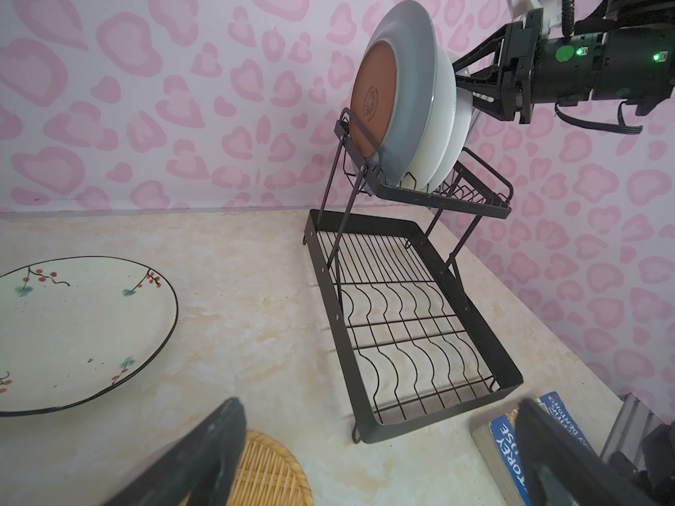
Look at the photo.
Input: How deep is the white plate at pixel (x=79, y=324) relative to the fingertips, in the gripper's pointing direction? Use a full sentence.
Output: Projected onto the approach axis, the distance from the fingertips to the white plate at pixel (x=79, y=324) comes to 215 mm.
Input: For alignment with the white plate at pixel (x=79, y=324), would you move the gripper left or right? Use a full sentence.
Output: Measured against the claw, the white plate at pixel (x=79, y=324) lies left.
